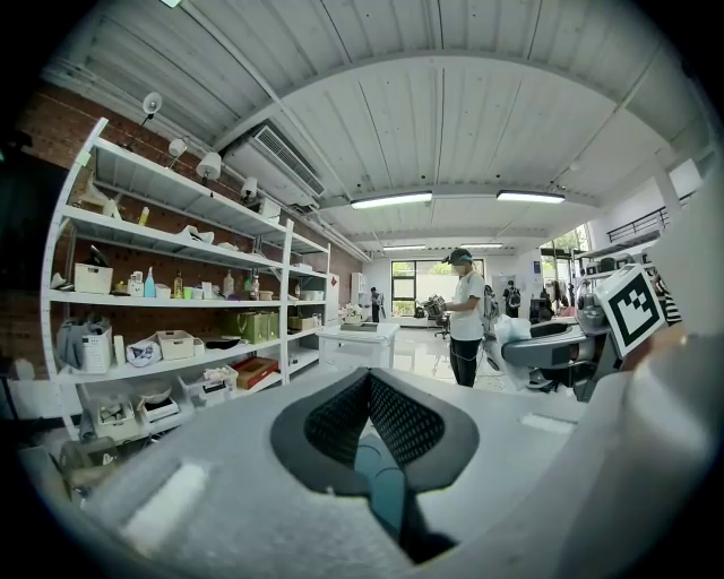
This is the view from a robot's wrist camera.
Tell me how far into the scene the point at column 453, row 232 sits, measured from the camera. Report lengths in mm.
3891mm
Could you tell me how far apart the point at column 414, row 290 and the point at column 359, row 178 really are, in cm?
388.3cm
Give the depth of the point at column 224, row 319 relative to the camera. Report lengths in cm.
155.3cm
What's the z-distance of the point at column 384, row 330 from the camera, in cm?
159.6cm
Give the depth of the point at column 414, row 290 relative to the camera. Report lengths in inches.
210.8in
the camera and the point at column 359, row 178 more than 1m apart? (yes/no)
yes
